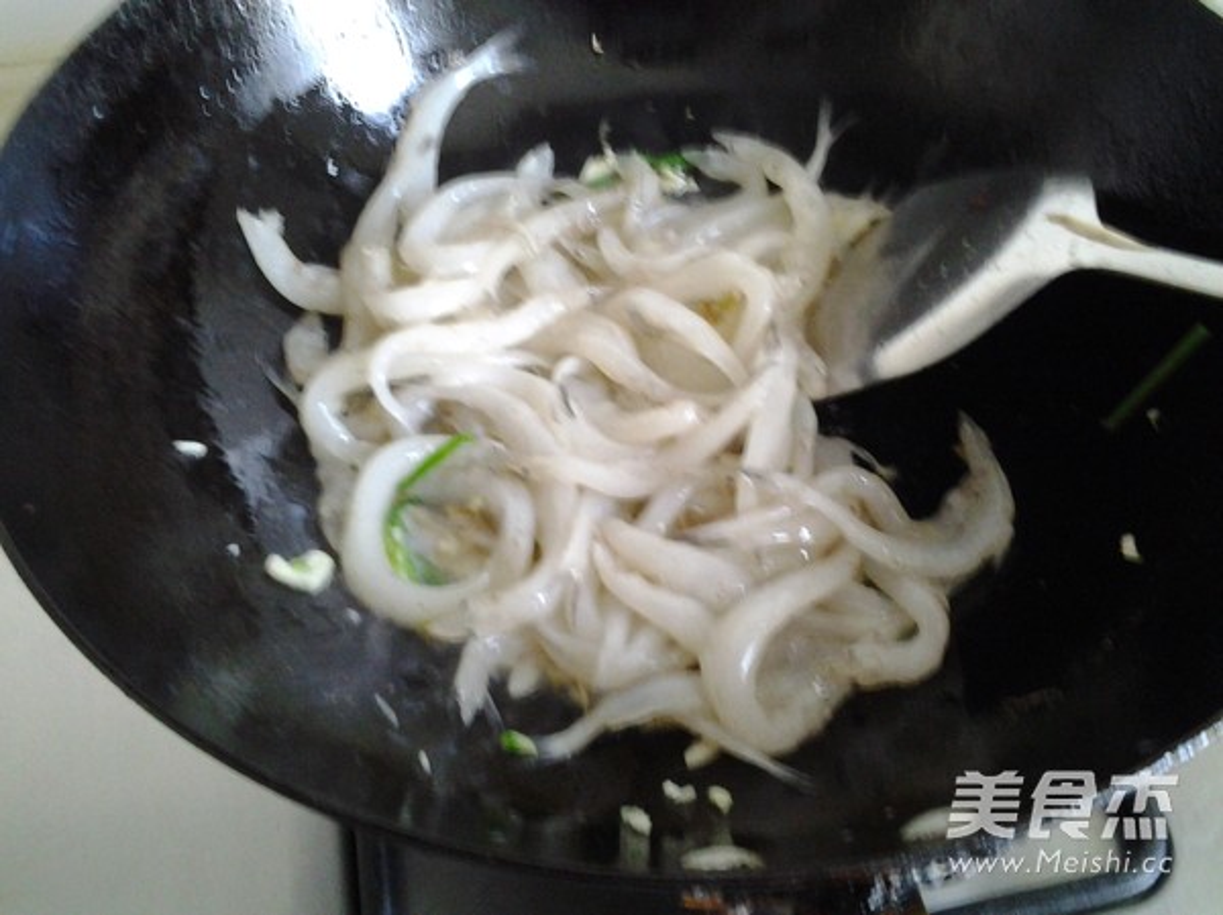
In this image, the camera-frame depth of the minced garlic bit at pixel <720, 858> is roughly 34 centimeters.
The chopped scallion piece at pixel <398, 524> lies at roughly 41 centimeters from the camera.
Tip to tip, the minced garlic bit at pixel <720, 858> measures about 2 centimeters.
